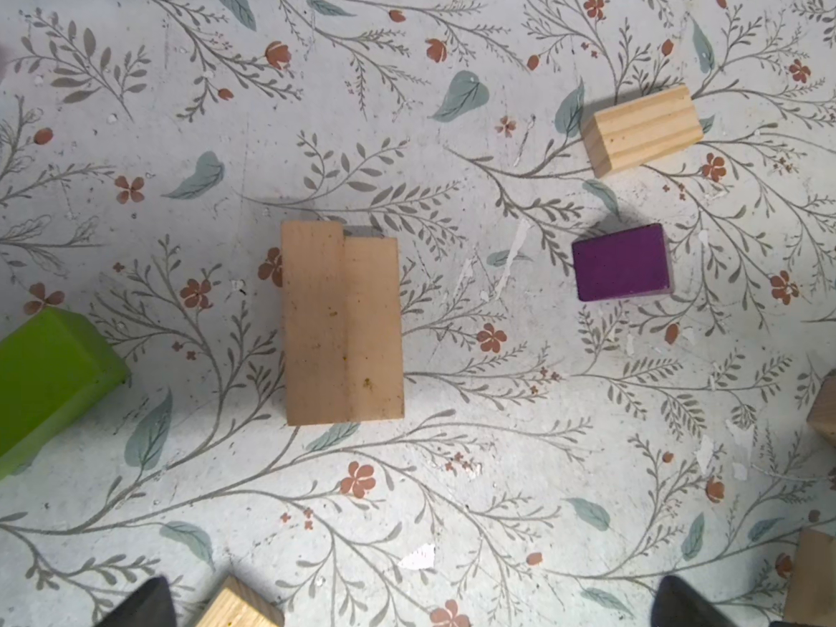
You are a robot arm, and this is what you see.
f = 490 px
required jaw opening for the purple block at 619,262: 3.0 centimeters
the lime-green block at 36,381 or the purple block at 619,262 in front: The lime-green block
